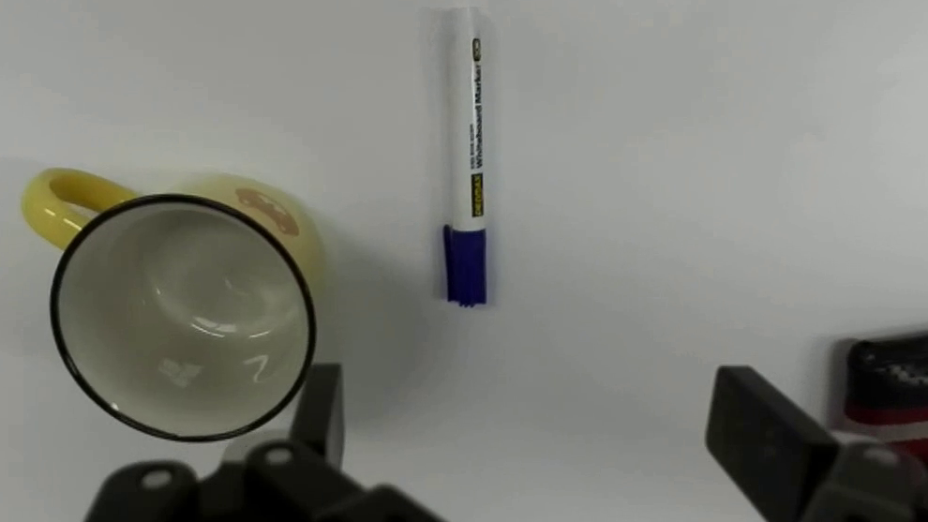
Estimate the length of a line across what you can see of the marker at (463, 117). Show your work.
Actual size ≈ 13.2 cm
Edge pixels: (463, 7), (465, 305)
Size in the image = sqrt((465 - 463)^2 + (305 - 7)^2) = 298 px
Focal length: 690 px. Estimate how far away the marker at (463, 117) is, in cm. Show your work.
Depth = focal length * actual size / size in the image = 690 * 13.2 / 298 = 30.6 cm
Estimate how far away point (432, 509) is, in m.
0.382
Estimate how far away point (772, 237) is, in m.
0.331
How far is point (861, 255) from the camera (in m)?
0.335
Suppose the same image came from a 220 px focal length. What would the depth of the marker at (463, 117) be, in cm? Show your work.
Depth = focal length * actual size / size in the image = 220 * 13.2 / 298 = 9.7 cm
